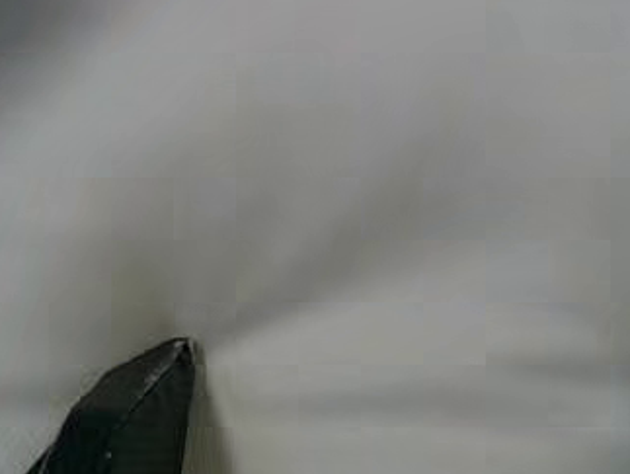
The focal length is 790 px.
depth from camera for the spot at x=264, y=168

114 millimetres

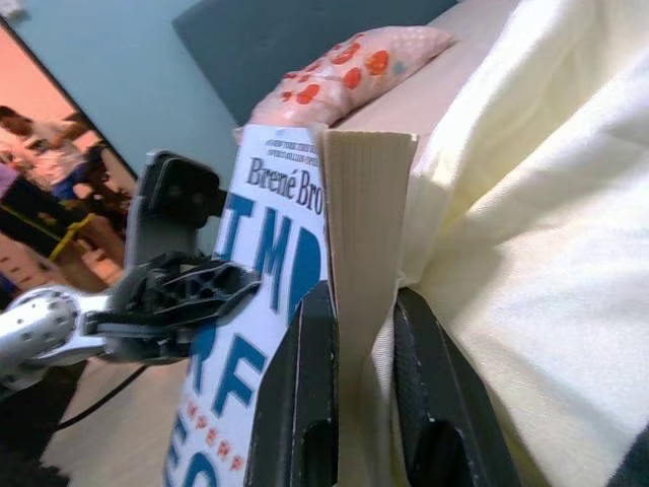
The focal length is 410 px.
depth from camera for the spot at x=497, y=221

110 millimetres

